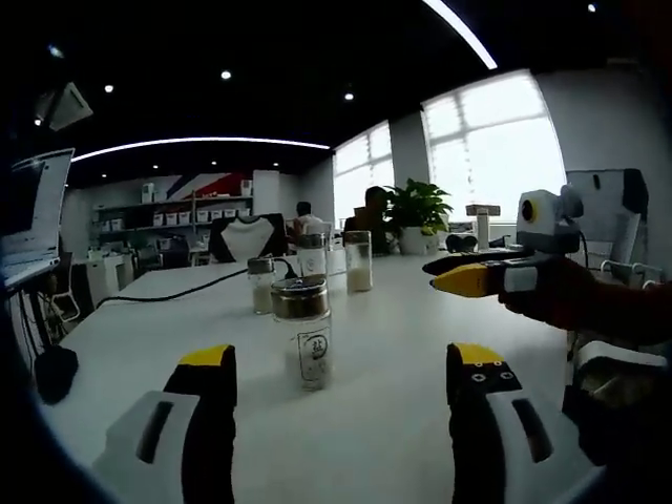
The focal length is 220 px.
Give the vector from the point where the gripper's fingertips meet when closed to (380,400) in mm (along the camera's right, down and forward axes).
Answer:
(30, 61, 12)

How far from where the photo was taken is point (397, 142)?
115.10 inches

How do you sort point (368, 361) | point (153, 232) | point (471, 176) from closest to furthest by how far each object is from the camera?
point (368, 361) < point (471, 176) < point (153, 232)

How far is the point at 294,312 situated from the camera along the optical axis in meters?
0.145

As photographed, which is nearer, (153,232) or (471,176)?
(471,176)

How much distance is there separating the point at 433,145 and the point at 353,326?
2.917 m

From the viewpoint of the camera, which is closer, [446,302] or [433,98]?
[446,302]

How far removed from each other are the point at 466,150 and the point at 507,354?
2.684 metres

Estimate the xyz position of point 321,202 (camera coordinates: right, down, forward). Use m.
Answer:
(-0.486, -1.107, 4.919)

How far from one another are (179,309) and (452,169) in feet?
9.287

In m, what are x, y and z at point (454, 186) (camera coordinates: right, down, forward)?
(1.345, -0.782, 2.359)

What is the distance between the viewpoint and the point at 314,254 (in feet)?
1.251

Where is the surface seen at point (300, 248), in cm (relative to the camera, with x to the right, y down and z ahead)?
(-7.4, -0.4, 38.1)

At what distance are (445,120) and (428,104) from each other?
39.7cm

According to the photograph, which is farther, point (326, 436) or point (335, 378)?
point (335, 378)

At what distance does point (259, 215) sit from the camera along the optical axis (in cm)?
123.1

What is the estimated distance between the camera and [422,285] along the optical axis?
18.24 inches

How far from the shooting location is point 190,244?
3.994 meters

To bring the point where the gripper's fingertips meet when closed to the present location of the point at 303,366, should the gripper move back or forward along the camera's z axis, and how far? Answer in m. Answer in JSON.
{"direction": "forward", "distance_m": 0.024}

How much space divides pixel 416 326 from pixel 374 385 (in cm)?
13.1

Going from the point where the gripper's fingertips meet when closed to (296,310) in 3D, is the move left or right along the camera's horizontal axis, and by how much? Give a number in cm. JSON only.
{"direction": "left", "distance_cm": 2.9}

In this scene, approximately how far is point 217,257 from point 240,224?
24.0cm

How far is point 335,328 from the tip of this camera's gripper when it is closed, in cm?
16.2

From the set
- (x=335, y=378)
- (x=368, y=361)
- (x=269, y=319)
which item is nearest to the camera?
(x=335, y=378)

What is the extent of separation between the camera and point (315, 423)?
114 millimetres

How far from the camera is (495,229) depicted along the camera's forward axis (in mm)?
1932

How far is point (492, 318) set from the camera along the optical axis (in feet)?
0.801
